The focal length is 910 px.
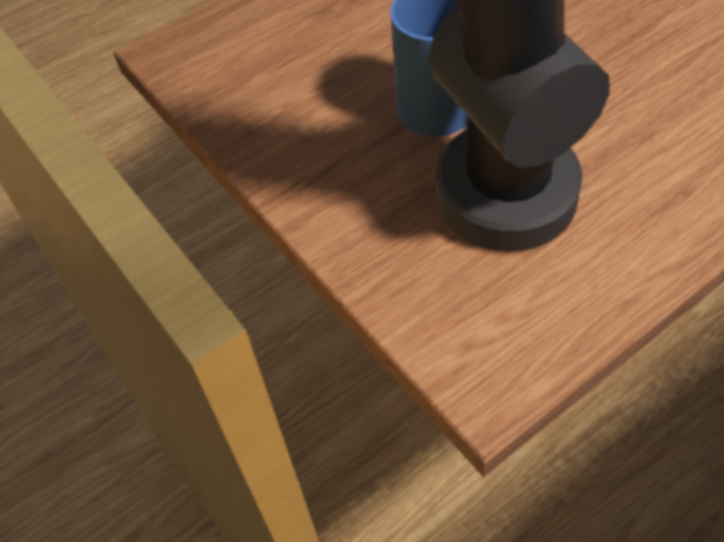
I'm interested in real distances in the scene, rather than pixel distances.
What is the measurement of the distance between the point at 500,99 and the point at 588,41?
0.971 feet

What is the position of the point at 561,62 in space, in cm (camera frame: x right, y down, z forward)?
(12.6, -13.2, 56.2)

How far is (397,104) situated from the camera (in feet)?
2.535

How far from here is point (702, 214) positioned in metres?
0.705

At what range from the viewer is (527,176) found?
2.155ft

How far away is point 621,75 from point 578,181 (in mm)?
165

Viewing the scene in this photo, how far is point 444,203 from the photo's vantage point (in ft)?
2.289

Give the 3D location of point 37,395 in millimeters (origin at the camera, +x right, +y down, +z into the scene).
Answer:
(-500, 191, 1434)

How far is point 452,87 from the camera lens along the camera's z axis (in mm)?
616

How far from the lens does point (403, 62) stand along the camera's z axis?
0.717m

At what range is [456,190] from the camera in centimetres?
69.2

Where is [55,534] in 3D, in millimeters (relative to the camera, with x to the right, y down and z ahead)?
(-427, 367, 1308)

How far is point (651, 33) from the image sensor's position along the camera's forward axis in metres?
0.825

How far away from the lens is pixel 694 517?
4.091 ft
